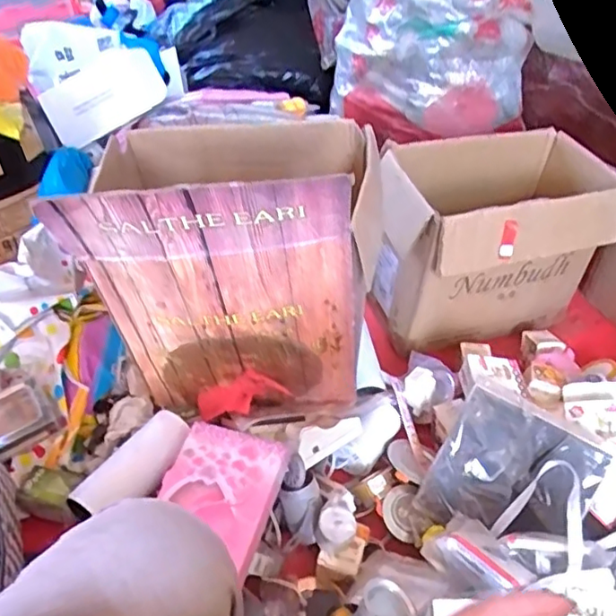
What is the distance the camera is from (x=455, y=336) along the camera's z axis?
3.637 feet

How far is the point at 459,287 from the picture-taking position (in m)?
1.02

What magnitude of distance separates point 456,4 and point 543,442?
2.688ft

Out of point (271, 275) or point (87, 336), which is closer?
point (271, 275)

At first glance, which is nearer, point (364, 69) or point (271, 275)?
point (271, 275)

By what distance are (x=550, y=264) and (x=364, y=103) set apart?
1.853ft

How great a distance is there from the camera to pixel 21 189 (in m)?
0.99

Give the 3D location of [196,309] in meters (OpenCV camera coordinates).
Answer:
(-0.132, 0.002, 0.720)

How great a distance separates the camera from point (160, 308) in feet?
2.38

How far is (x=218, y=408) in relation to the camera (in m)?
0.89

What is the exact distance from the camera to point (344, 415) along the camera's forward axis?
872 millimetres

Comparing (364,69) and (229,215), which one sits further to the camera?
(364,69)

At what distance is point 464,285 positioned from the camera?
101.6 cm

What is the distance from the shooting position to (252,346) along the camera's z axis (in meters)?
0.79

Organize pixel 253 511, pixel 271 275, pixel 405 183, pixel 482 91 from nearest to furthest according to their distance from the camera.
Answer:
pixel 271 275
pixel 253 511
pixel 405 183
pixel 482 91

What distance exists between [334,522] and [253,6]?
48.36 inches

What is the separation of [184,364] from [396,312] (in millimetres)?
400

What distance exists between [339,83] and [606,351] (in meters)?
0.80

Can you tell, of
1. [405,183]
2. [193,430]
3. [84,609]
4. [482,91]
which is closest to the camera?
[84,609]

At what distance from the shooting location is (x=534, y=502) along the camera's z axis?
785mm

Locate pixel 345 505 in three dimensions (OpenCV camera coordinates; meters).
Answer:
(0.051, 0.266, 0.811)

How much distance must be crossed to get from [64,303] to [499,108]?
0.98m

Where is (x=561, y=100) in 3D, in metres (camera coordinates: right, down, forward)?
(0.623, -0.508, 1.494)
